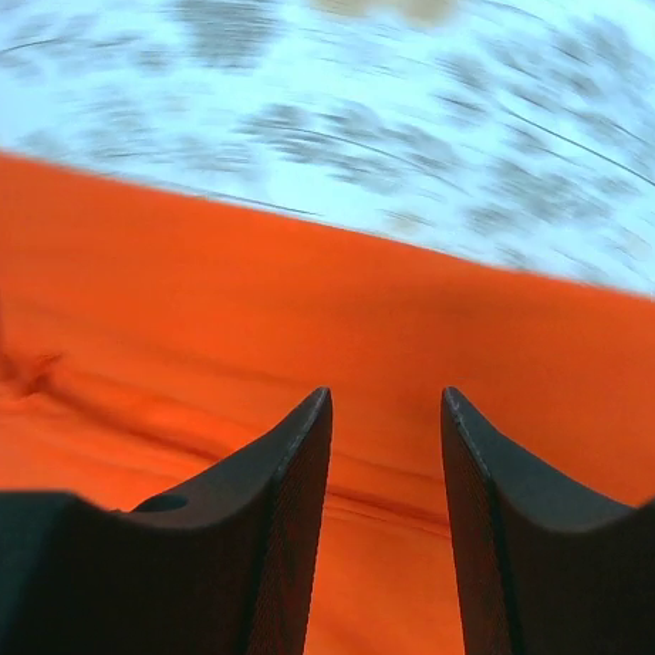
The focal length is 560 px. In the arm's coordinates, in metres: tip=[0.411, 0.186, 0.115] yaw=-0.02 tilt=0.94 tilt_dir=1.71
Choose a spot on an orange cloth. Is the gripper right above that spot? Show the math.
Orange cloth: pixel (128, 330)
Going straight down, the gripper lands at: (433, 384)
Error right in the picture ≈ -0.150 m
Error up in the picture ≈ 0.024 m
Picture right, in the arm's axes = (cos(yaw), sin(yaw)) = (cos(-0.02), sin(-0.02)) = (1.000, -0.020)
Picture up, in the arm's axes = (-sin(yaw), cos(yaw)) = (0.020, 1.000)
Move = error right * picture right + error up * picture up = -0.150 * (1.000, -0.020) + 0.024 * (0.020, 1.000) = (-0.150, 0.027) m
Target = tip + move = (0.411, 0.186) + (-0.150, 0.027) = (0.261, 0.213) m
Length of the move = sqrt((-0.150)^2 + 0.027^2) = 0.152 m
Lined up (within 0.02 m)? 0.152 >= 0.02, so no
